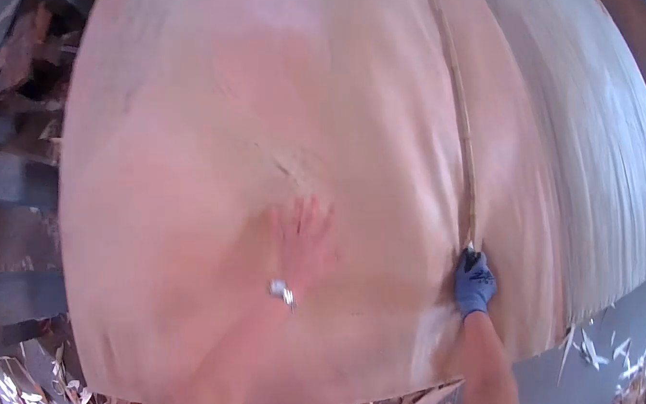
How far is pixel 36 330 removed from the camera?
3.259 ft

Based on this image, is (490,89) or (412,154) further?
(490,89)

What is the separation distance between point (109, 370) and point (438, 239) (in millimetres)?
838

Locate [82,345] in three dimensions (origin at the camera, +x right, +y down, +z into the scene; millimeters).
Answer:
(-643, 377, 528)

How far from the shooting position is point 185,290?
0.519m

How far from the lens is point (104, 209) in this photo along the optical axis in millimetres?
565

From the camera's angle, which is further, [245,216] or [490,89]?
[490,89]

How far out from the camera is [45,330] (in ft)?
3.323

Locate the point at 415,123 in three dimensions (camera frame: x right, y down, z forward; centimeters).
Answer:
(19.5, -16.5, 58.4)

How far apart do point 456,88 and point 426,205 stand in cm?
29.7

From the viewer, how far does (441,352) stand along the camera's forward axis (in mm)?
565

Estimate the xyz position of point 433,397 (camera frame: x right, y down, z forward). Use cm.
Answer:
(50.7, 82.8, 101.8)

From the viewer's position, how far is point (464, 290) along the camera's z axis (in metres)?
0.547

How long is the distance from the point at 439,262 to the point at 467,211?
132mm

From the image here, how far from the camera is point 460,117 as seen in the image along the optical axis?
1.983ft

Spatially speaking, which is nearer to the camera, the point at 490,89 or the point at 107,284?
the point at 107,284

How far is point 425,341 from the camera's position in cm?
55.8

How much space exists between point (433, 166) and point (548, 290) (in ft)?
1.458

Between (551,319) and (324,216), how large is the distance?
649 millimetres

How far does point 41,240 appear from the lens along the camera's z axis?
1.121m

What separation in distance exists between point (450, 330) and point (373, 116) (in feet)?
1.615
